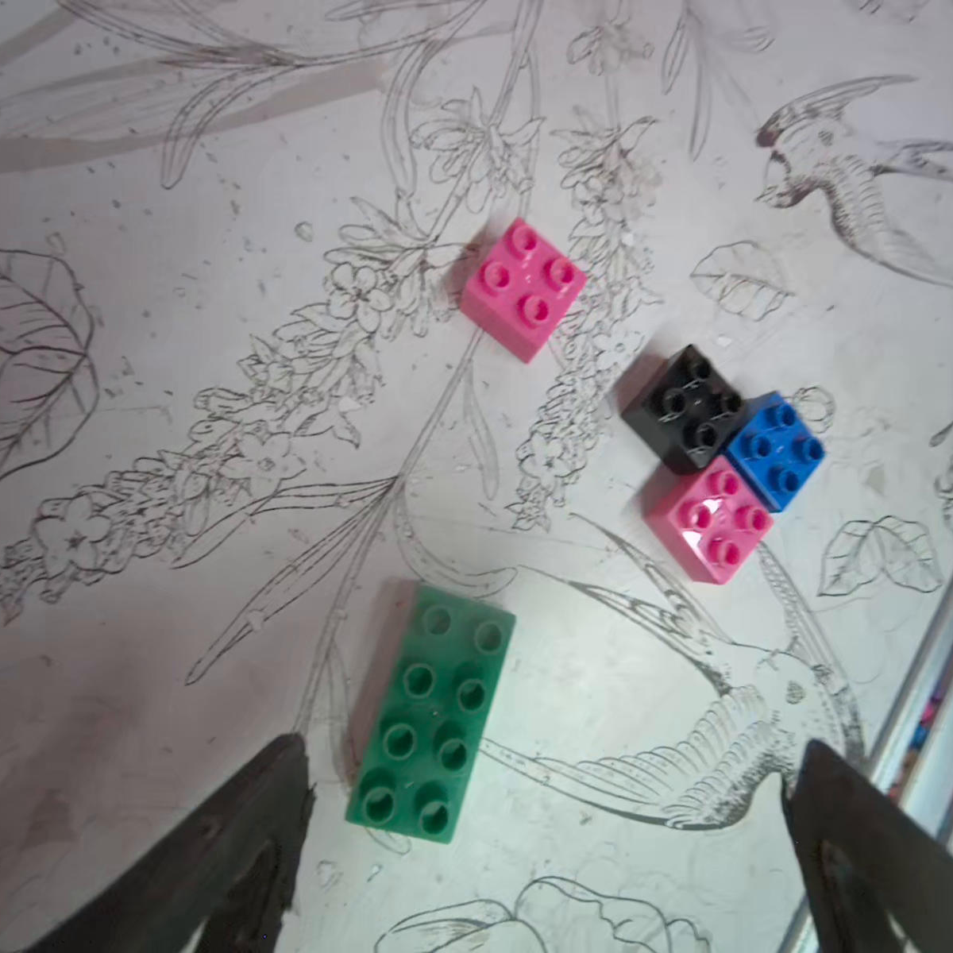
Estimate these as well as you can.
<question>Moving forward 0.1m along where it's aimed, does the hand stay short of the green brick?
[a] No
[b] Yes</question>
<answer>a</answer>
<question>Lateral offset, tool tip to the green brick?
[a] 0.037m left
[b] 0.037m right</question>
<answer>a</answer>
